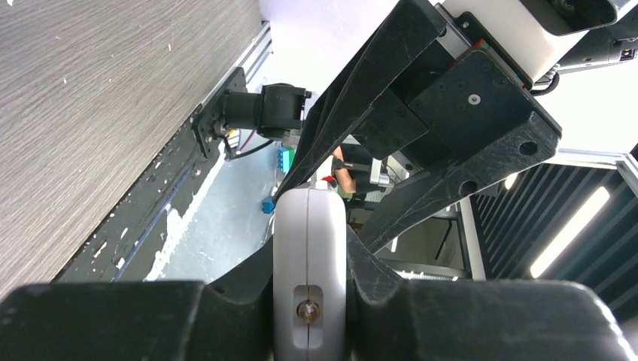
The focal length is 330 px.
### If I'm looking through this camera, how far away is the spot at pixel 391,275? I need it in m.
0.080 m

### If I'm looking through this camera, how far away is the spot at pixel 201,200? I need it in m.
0.522 m

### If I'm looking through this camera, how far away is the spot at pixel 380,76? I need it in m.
0.152 m

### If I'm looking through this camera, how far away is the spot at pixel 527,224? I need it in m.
3.550 m

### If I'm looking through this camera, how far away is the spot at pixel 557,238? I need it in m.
2.958 m

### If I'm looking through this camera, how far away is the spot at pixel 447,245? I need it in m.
4.985 m

